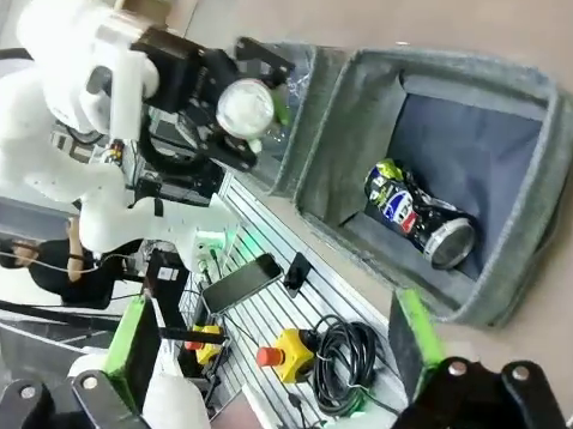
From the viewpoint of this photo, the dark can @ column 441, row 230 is 0.367 m away.
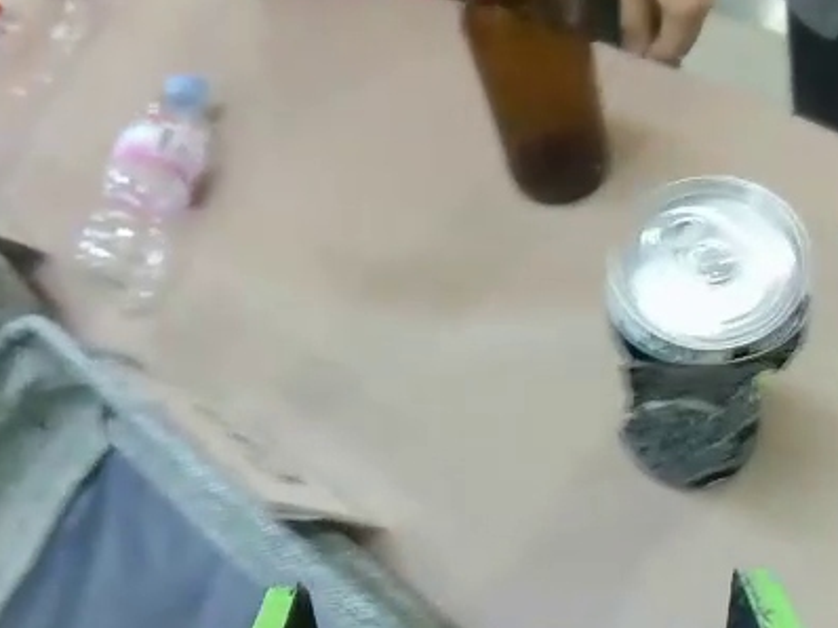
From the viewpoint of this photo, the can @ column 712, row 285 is 0.198 m away.
